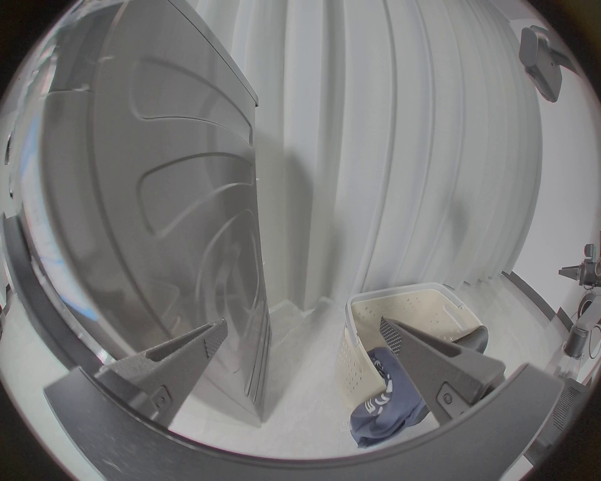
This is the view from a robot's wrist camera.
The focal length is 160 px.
Input: How much more depth does pixel column 243, row 314 have than pixel column 180, row 168? [centimeters]
Output: 17.1
Input: What's the z-distance of pixel column 336, row 243 from the camera? [centimeters]
Output: 70.2
Input: How far off is pixel column 296, row 350 from pixel column 264, row 186? [centimeters]
Output: 64.8
Input: Check which of pixel column 220, row 215 and pixel column 264, row 186 is farther from the camera.
Output: pixel column 264, row 186
Input: Is pixel column 296, row 350 less than 100 centimetres from the camera? Yes or no?
Output: Yes.
Input: Compute the depth of pixel column 268, row 210 in camera coordinates. [centimeters]
Output: 57.0
